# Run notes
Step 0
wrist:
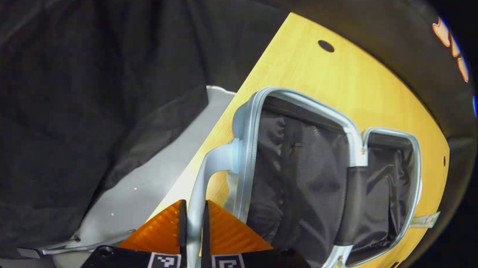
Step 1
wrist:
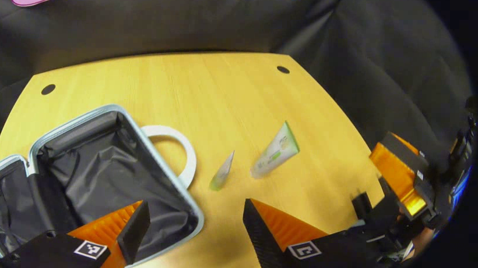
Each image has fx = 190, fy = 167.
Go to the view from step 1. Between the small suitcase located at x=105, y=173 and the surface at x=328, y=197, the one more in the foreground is the small suitcase located at x=105, y=173.
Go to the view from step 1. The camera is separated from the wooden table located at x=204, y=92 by 50 centimeters.
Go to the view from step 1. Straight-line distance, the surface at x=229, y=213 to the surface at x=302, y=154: 26 centimeters.
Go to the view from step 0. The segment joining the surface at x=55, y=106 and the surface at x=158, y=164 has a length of 70 centimeters.
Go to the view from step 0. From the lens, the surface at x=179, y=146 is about 102 centimeters away.
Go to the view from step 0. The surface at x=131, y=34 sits 42 centimeters from the camera.
